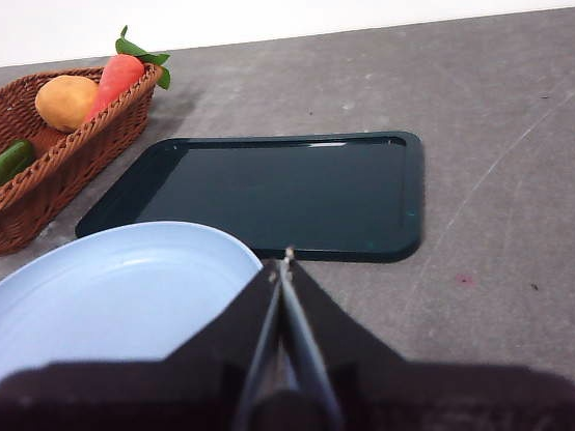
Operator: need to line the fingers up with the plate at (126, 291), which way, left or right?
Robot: Left.
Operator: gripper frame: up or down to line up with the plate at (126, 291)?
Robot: Down.
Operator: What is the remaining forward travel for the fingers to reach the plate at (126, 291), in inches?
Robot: 5.9 in.
